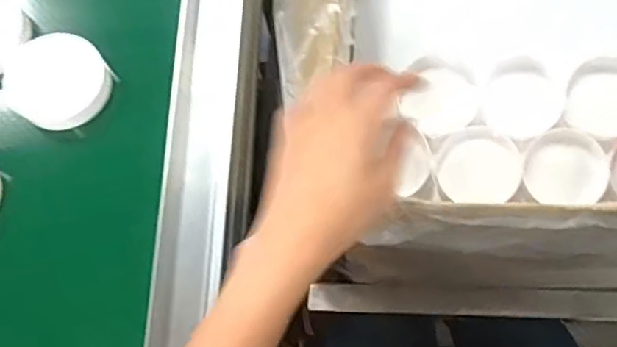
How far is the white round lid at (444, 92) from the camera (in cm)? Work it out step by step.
Edges: (436, 57), (436, 138)
Physical size ≈ 7.8 cm
Size in the image = 138 − 57 = 81 px
Focal length ≈ 580 px
Distance = focal length × physical size / size in the image = 580 × 7.8 / 81 = 55.9 cm
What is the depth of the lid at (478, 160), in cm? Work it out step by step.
Edges: (434, 165), (523, 165)
Physical size ≈ 8.1 cm
Size in the image = 523 − 434 = 89 px
Distance = focal length × physical size / size in the image = 580 × 8.1 / 89 = 52.8 cm
